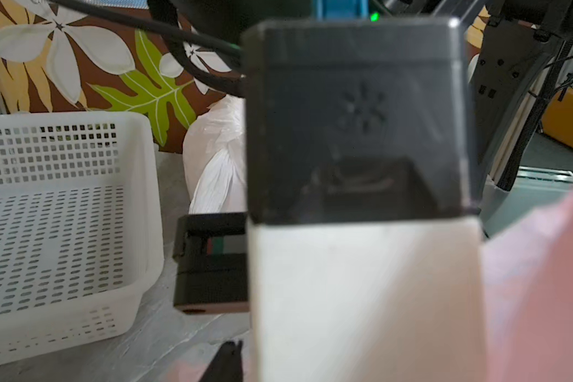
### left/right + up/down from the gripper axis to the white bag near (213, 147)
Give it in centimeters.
Left by 12.5 cm / down by 12.7 cm.

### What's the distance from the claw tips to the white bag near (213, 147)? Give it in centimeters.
Approximately 42.1 cm.

